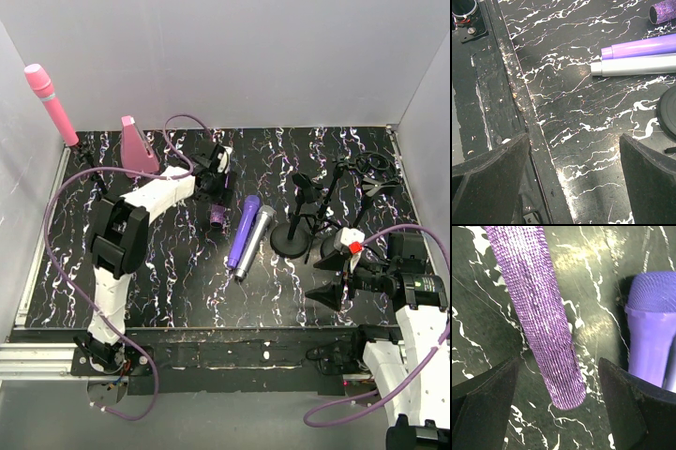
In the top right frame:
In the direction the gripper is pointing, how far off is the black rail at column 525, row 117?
5.7 inches

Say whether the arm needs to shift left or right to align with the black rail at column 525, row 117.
left

